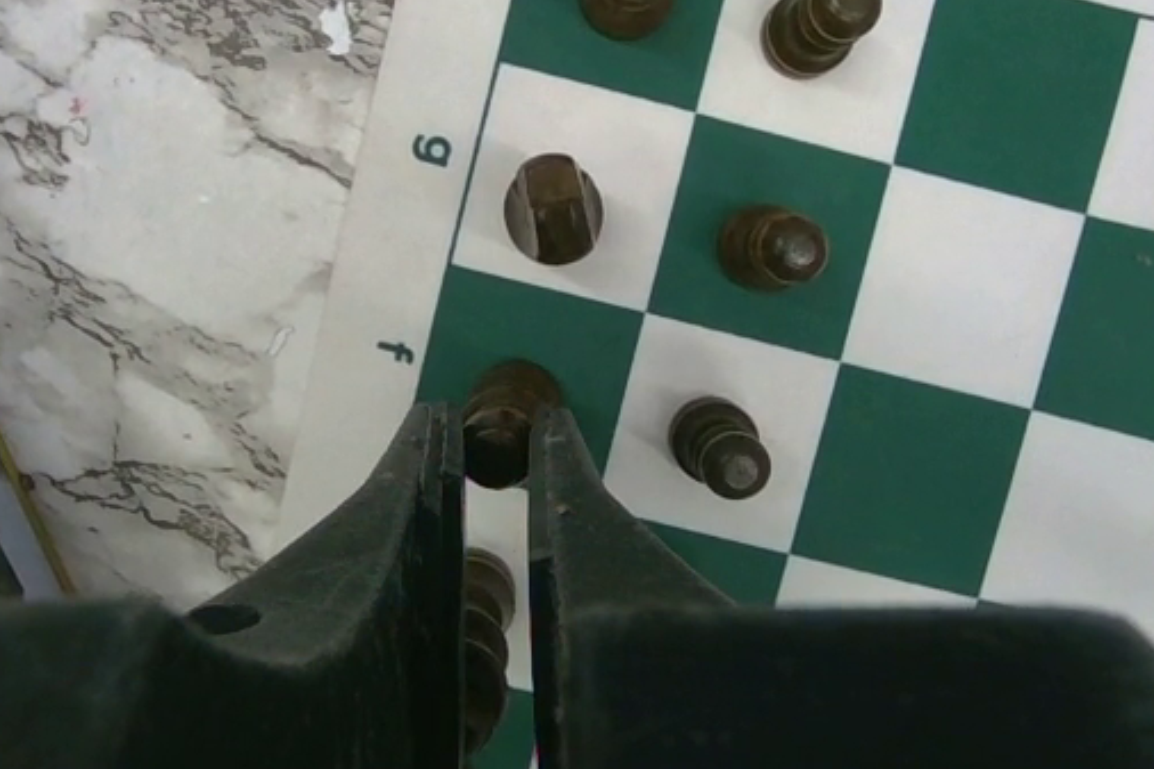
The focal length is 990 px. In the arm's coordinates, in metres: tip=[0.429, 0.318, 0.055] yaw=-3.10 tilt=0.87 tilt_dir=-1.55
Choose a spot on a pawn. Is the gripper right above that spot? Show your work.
Pawn: pixel (717, 446)
Where the gripper would land: (505, 404)
Error right in the image ~ 0.034 m
Error up in the image ~ -0.004 m
Image right, in the arm's axes = (cos(yaw), sin(yaw)) = (cos(-3.10), sin(-3.10)) = (-0.999, -0.042)
Image up, in the arm's axes = (-sin(yaw), cos(yaw)) = (0.042, -0.999)
Move = error right * image right + error up * image up = 0.034 * (-0.999, -0.042) + (-0.004) * (0.042, -0.999) = (-0.034, 0.003) m
Target = tip + move = (0.429, 0.318) + (-0.034, 0.003) = (0.395, 0.321) m
Distance to move = sqrt((-0.034)**2 + 0.003**2) = 0.034 m
Lined up (within 0.02 m)? 0.034 >= 0.02, so no
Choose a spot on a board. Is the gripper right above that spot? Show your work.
Board: pixel (988, 263)
Where the gripper would land: (505, 404)
Error right in the image ~ 0.088 m
Error up in the image ~ 0.024 m
Image right, in the arm's axes = (cos(yaw), sin(yaw)) = (cos(-3.10), sin(-3.10)) = (-0.999, -0.042)
Image up, in the arm's axes = (-sin(yaw), cos(yaw)) = (0.042, -0.999)
Move = error right * image right + error up * image up = 0.088 * (-0.999, -0.042) + 0.024 * (0.042, -0.999) = (-0.087, -0.028) m
Target = tip + move = (0.429, 0.318) + (-0.087, -0.028) = (0.342, 0.290) m
Distance to move = sqrt((-0.087)**2 + (-0.028)**2) = 0.091 m
Lined up (within 0.02 m)? 0.091 >= 0.02, so no
